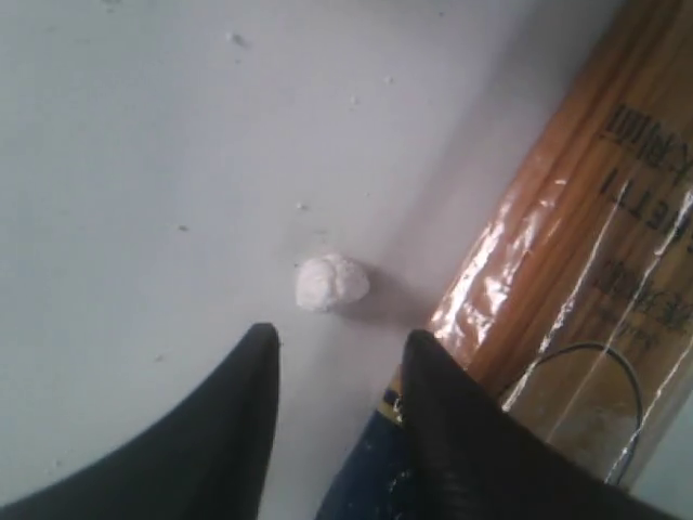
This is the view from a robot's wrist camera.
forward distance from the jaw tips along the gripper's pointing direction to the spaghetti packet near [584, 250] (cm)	2.8
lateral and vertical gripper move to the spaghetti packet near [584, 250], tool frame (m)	0.061 right; 0.021 up
